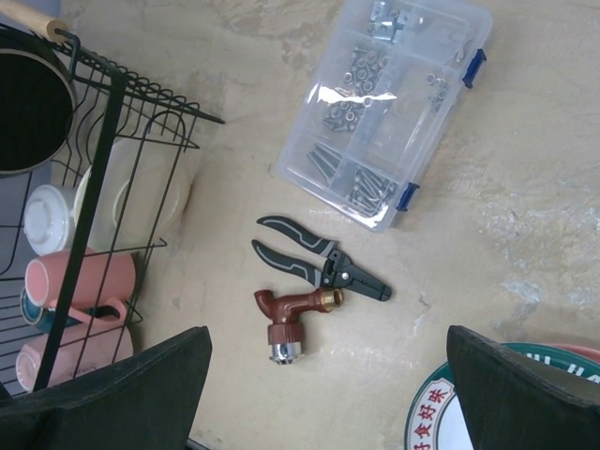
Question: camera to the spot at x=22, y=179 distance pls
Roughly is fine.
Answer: 709 millimetres.

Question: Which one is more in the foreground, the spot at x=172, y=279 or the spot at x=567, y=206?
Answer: The spot at x=567, y=206.

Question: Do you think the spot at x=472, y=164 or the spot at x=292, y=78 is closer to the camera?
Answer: The spot at x=472, y=164.

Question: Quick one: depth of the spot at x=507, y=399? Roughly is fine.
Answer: 91 millimetres.

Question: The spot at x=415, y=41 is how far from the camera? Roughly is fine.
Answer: 353 millimetres.

